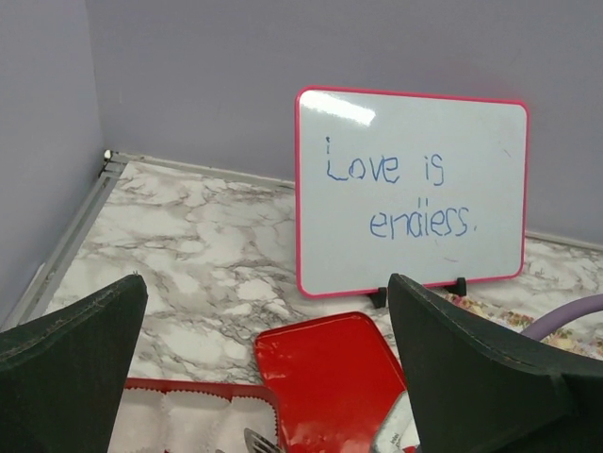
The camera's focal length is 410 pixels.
- If I'm looking through this camera, how far away is pixel x=7, y=188, in mm?
- 479 mm.
- Any idea how far pixel x=340, y=33 is from pixel x=182, y=357, in mm?
- 520 mm.
- Camera-wise, pixel x=182, y=357 or pixel x=161, y=85, which is closer?
- Pixel x=182, y=357.
- Compute the depth of pixel x=543, y=288 in camera coordinates. Give it in mm.
- 760 mm.
- Between pixel x=340, y=33 and pixel x=216, y=332, which is further from where the shot was taken?
- Pixel x=340, y=33.
- Calculate the distance from pixel x=7, y=188 to pixel x=72, y=233. Give it in mm.
- 152 mm.
